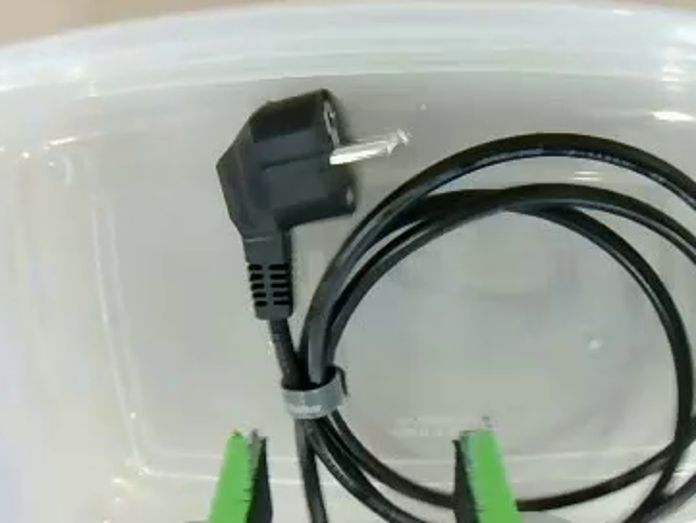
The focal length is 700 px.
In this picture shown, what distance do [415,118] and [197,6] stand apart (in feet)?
0.27

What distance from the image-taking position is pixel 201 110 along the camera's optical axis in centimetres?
22.2

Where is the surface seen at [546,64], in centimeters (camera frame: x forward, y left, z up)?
(21.8, -6.5, 6.5)

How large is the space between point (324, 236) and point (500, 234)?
0.06m

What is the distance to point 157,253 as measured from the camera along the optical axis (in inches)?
9.35

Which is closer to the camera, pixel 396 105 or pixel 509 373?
pixel 396 105

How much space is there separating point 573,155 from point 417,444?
121 millimetres

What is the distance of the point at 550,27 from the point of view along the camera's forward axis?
11.5cm

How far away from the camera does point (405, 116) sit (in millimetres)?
217

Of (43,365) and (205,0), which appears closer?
(205,0)

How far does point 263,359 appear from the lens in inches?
9.76

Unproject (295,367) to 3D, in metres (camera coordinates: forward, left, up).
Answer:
(0.219, 0.017, -0.033)

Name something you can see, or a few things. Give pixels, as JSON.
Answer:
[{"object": "black coiled cable", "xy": [521, 342]}]

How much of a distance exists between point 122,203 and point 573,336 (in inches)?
6.47

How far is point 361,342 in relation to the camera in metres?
0.24

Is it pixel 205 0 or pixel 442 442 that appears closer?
pixel 205 0

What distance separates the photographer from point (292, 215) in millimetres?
190

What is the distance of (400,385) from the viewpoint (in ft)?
0.81
